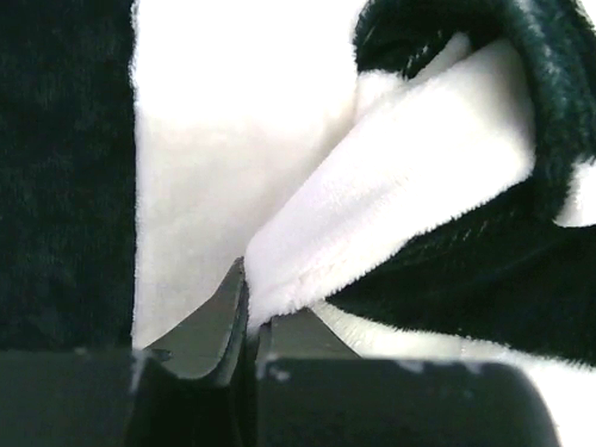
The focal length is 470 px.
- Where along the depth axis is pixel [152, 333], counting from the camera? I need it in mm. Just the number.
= 198
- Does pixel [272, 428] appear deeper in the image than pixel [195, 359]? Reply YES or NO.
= NO
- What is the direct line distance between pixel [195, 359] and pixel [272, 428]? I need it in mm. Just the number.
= 44
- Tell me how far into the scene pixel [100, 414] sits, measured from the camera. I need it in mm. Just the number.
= 30
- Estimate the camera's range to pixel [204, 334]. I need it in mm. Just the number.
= 85
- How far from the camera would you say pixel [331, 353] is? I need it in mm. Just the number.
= 76
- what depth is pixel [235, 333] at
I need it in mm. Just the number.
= 86
